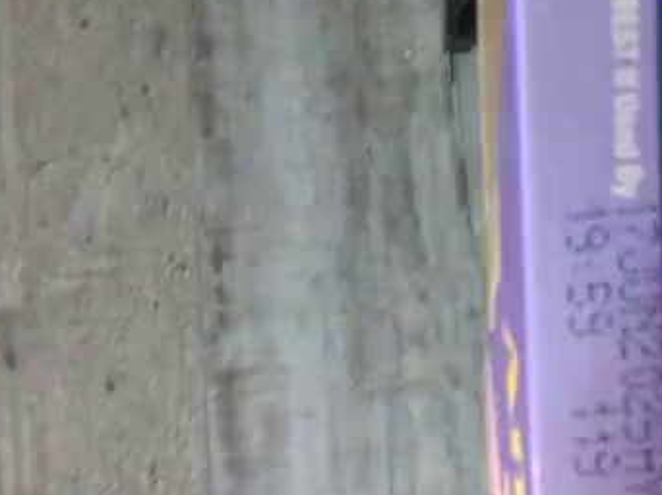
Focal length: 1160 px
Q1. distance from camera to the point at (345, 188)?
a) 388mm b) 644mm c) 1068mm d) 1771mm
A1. a

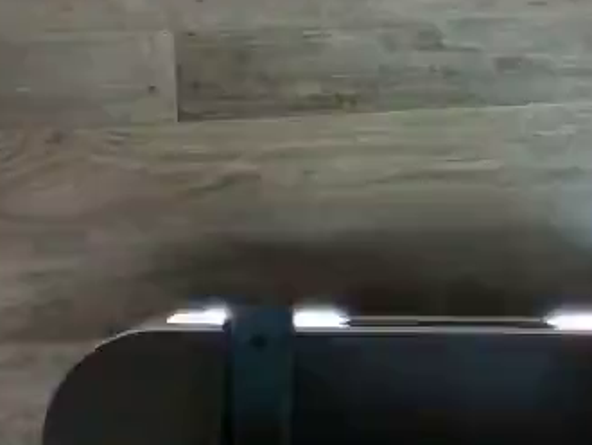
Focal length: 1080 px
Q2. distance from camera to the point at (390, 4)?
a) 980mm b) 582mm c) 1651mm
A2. a

